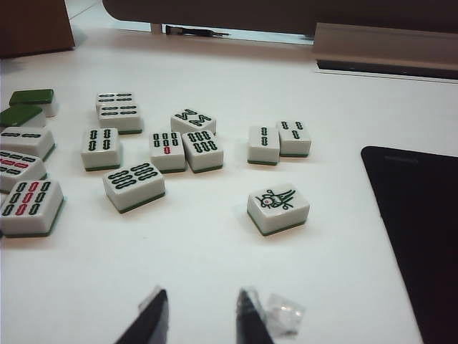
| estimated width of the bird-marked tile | 0.049 m |
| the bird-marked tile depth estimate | 0.264 m |
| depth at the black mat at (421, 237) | 0.273 m |
